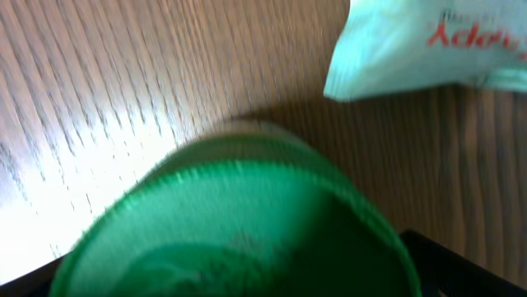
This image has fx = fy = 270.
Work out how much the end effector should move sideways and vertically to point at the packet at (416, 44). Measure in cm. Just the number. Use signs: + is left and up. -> (-4.8, 6.5)
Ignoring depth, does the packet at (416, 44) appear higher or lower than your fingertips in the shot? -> higher
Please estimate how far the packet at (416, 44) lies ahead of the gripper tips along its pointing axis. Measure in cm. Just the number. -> 1.9
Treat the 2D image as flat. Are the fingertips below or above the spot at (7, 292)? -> above
